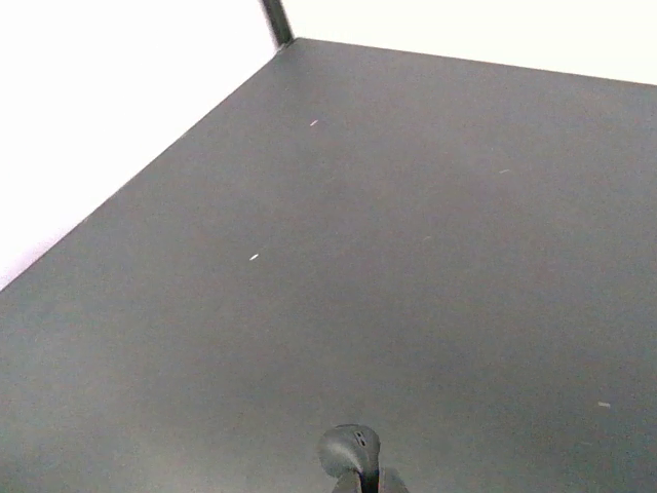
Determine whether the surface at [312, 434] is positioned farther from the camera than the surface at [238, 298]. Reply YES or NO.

NO.

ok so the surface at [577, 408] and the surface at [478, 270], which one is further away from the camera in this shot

The surface at [478, 270].

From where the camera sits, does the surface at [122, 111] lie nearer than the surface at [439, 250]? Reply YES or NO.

NO.

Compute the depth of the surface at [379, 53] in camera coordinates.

26.7 inches.

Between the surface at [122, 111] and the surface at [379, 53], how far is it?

15.3 inches.

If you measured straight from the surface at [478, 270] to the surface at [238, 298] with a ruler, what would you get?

9.2 inches.

